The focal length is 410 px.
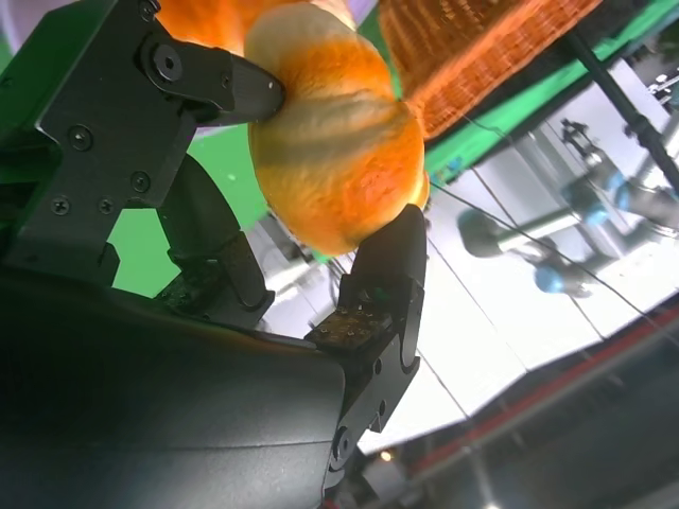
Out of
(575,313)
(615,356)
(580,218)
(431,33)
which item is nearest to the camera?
(431,33)

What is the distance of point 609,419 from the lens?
9.308ft

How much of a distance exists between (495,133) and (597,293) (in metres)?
1.132

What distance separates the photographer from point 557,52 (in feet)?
2.589

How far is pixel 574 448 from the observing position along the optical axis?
2.830m

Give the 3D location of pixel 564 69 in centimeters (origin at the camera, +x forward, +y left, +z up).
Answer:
(81.0, -43.7, 36.6)

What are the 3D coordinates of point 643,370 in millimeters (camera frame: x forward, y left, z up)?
(2978, -2183, -857)

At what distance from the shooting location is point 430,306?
6.132 ft

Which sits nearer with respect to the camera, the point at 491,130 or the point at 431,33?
the point at 431,33

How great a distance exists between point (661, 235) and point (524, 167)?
510mm

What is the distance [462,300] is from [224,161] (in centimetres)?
169.9

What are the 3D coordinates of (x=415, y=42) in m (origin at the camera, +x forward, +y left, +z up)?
(0.277, -0.048, 0.143)

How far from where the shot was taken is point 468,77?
0.396m

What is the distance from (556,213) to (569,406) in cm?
246.4

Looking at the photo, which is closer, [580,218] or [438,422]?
[580,218]

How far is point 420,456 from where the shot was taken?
3367mm

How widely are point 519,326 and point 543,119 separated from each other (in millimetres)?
1009

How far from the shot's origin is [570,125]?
1.297m

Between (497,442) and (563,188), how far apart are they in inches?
100.00

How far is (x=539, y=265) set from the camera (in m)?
1.562

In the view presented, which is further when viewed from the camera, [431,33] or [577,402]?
[577,402]

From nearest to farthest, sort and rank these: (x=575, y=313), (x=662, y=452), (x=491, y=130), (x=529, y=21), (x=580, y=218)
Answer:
1. (x=529, y=21)
2. (x=491, y=130)
3. (x=580, y=218)
4. (x=575, y=313)
5. (x=662, y=452)

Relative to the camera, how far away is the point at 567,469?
2.750 meters
